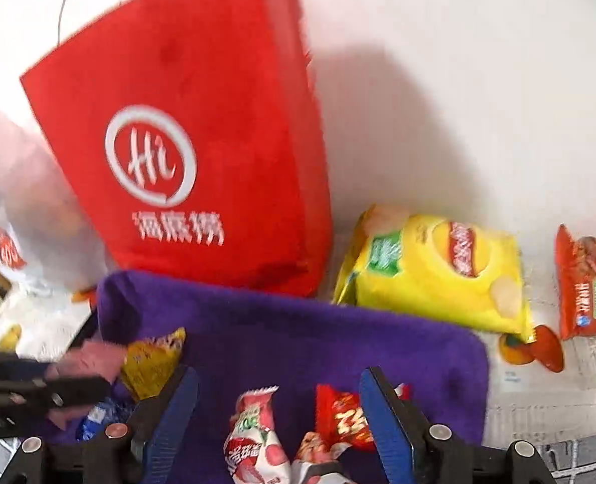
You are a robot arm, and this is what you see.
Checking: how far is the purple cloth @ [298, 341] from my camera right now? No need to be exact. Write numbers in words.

Nine inches

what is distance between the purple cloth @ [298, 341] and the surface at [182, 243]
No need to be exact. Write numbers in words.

Five inches

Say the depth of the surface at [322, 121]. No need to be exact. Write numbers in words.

Twelve inches

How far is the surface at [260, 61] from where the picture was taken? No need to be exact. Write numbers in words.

Five inches

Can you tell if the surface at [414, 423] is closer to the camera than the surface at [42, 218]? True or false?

True

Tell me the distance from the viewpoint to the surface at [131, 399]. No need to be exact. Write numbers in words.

Eight inches

